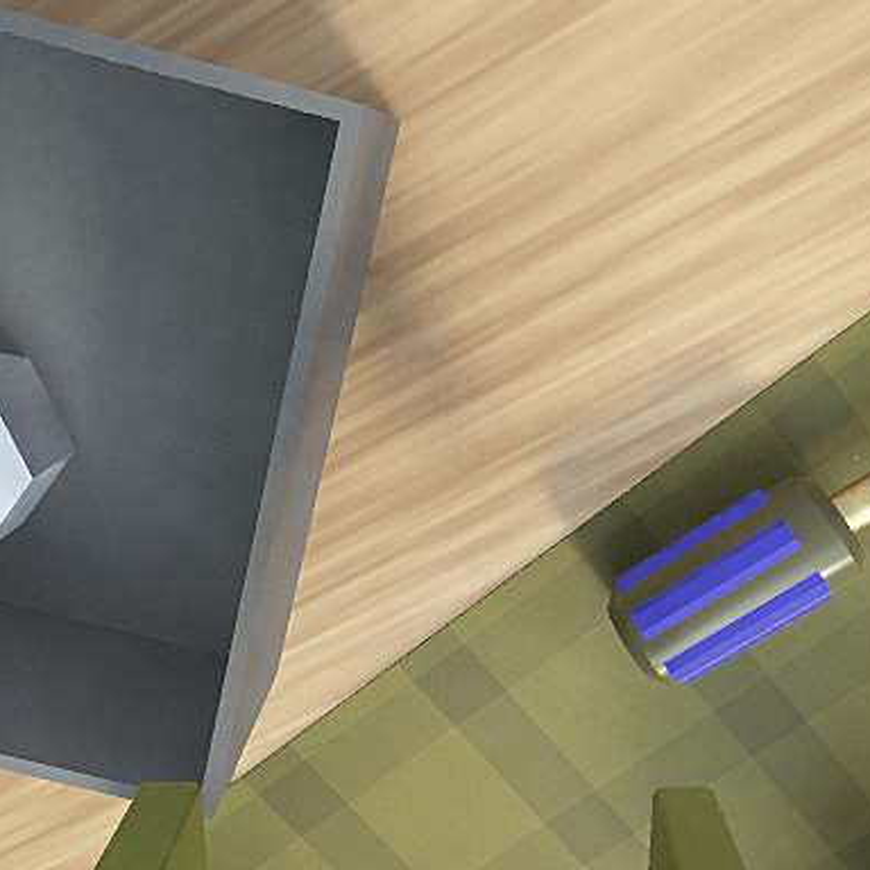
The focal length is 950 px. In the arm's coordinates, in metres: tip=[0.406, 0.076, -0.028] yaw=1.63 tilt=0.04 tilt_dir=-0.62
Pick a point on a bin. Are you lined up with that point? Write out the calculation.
Bin: at (141, 370)
Spot straight below the gripper: (445, 668)
Offset right in the image ~ -0.066 m
Offset up in the image ~ 0.072 m
Image right, in the arm's axes = (cos(yaw), sin(yaw)) = (cos(1.63), sin(1.63)) = (-0.059, 0.998)
Image up, in the arm's axes = (-sin(yaw), cos(yaw)) = (-0.998, -0.059)
Move = offset right * image right + offset up * image up = -0.066 * (-0.059, 0.998) + 0.072 * (-0.998, -0.059) = (-0.068, -0.070) m
Goal = tip + move = (0.406, 0.076) + (-0.068, -0.070) = (0.338, 0.006) m
Distance to move = sqrt((-0.068)**2 + (-0.070)**2) = 0.098 m
Lined up (within 0.02 m)? 0.098 >= 0.02, so no
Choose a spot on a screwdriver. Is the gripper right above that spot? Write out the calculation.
Screwdriver: at (787, 549)
Spot straight below the gripper: (445, 668)
Offset right in the image ~ 0.069 m
Offset up in the image ~ 0.042 m
Image right, in the arm's axes = (cos(yaw), sin(yaw)) = (cos(1.63), sin(1.63)) = (-0.059, 0.998)
Image up, in the arm's axes = (-sin(yaw), cos(yaw)) = (-0.998, -0.059)
Move = offset right * image right + offset up * image up = 0.069 * (-0.059, 0.998) + 0.042 * (-0.998, -0.059) = (-0.046, 0.066) m
Goal = tip + move = (0.406, 0.076) + (-0.046, 0.066) = (0.360, 0.142) m
Distance to move = sqrt((-0.046)**2 + 0.066**2) = 0.080 m
Lined up (within 0.02 m)? 0.080 >= 0.02, so no
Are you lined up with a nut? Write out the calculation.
Nut: at (3, 431)
Spot straight below the gripper: (445, 668)
Offset right in the image ~ -0.086 m
Offset up in the image ~ 0.063 m
Image right, in the arm's axes = (cos(yaw), sin(yaw)) = (cos(1.63), sin(1.63)) = (-0.059, 0.998)
Image up, in the arm's axes = (-sin(yaw), cos(yaw)) = (-0.998, -0.059)
Move = offset right * image right + offset up * image up = -0.086 * (-0.059, 0.998) + 0.063 * (-0.998, -0.059) = (-0.058, -0.090) m
Goal = tip + move = (0.406, 0.076) + (-0.058, -0.090) = (0.348, -0.014) m
Distance to move = sqrt((-0.058)**2 + (-0.090)**2) = 0.107 m
Lined up (within 0.02 m)? 0.107 >= 0.02, so no
